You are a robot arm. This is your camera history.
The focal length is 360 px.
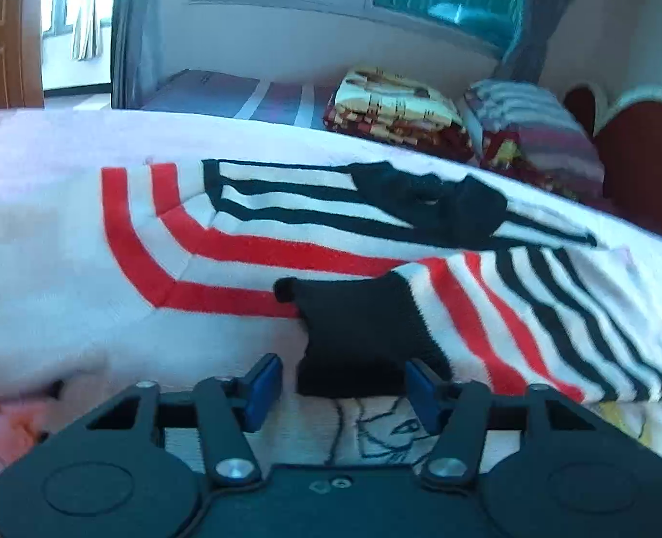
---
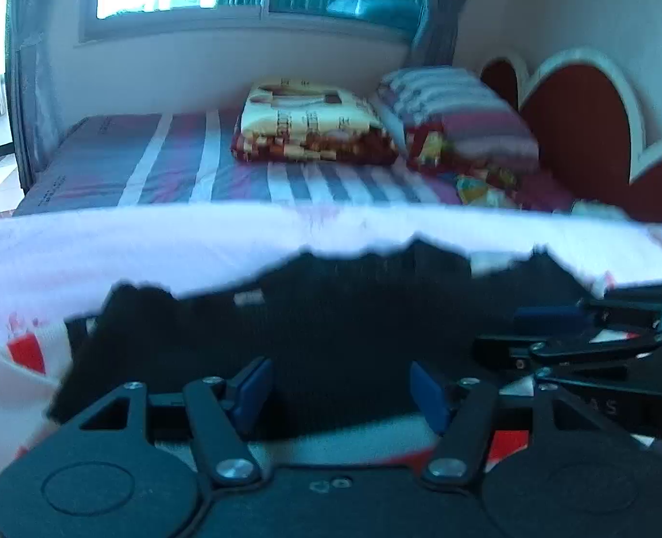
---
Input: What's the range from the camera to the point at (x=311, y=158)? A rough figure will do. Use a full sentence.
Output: Along the camera's viewing axis, the point at (x=311, y=158) is 1023 mm out.
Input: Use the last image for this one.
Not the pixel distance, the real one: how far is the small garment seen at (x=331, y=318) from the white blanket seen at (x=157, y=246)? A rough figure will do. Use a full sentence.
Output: Measured point to point, the small garment seen at (x=331, y=318) and the white blanket seen at (x=157, y=246) are 137 mm apart.
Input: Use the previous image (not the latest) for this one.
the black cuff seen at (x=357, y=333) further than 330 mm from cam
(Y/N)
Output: N.
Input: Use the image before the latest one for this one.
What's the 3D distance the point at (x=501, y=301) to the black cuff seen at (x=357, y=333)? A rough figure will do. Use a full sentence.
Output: The segment joining the point at (x=501, y=301) and the black cuff seen at (x=357, y=333) has a length of 105 mm.
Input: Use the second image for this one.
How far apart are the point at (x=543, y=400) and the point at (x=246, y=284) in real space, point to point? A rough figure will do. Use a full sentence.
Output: The segment joining the point at (x=543, y=400) and the point at (x=246, y=284) has a length of 174 mm.
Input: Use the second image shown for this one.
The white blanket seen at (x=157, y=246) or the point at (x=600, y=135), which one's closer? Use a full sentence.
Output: Weighing the point at (x=600, y=135) against the white blanket seen at (x=157, y=246) for camera distance, the nearer is the white blanket seen at (x=157, y=246).
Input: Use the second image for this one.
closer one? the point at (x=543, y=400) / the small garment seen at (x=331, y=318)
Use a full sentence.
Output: In the depth comparison of the point at (x=543, y=400) and the small garment seen at (x=331, y=318), the closer one is the point at (x=543, y=400).
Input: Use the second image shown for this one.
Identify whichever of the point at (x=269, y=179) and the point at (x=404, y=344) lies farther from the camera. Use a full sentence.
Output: Between the point at (x=269, y=179) and the point at (x=404, y=344), the one lying at greater depth is the point at (x=269, y=179).
